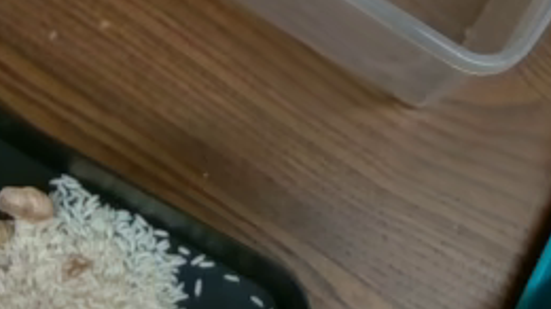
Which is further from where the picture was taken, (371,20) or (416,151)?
(416,151)

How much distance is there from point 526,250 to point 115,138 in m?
0.192

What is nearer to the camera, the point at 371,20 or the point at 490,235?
the point at 371,20

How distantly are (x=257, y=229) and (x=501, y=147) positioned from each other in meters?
0.121

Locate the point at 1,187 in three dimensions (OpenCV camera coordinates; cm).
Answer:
(-11.0, 1.5, 30.5)

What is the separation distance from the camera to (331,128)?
31.8 cm

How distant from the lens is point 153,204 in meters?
0.300

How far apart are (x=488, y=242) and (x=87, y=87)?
7.49 inches

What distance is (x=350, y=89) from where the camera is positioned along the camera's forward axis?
12.65 inches

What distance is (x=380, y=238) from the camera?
0.308 m

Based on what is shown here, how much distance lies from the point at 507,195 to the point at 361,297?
8.5cm

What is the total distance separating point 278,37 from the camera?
0.325 m

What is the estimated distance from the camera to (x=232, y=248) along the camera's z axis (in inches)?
11.74

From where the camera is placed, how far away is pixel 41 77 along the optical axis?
0.318 m

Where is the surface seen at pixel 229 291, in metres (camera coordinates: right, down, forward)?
(-0.019, 0.059, 0.297)

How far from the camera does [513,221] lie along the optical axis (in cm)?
31.2

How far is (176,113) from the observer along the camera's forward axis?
0.317 m

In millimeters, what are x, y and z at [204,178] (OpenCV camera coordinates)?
(-30, 11, 312)

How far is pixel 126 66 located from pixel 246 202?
0.078 meters

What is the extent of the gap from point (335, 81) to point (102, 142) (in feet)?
0.345
